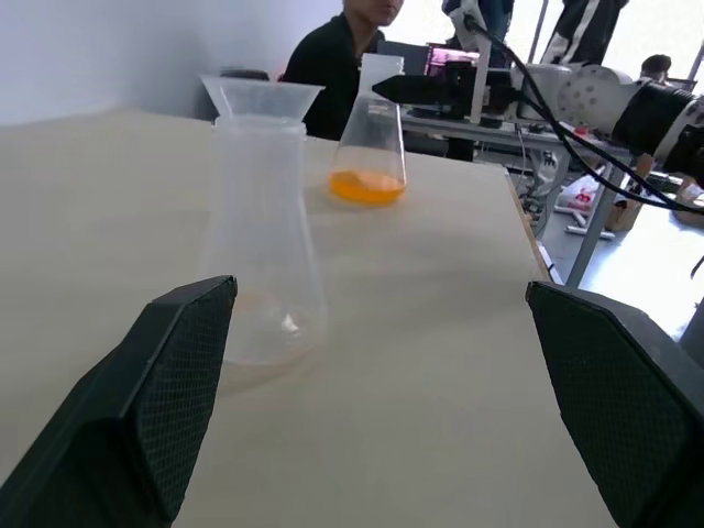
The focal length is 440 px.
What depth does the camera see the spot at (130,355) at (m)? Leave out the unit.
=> 0.063
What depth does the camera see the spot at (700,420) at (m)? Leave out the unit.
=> 0.055
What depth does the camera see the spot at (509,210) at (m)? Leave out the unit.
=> 0.583
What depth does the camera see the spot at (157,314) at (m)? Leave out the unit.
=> 0.072
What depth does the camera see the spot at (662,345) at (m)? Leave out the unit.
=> 0.066
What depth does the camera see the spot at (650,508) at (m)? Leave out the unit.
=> 0.061
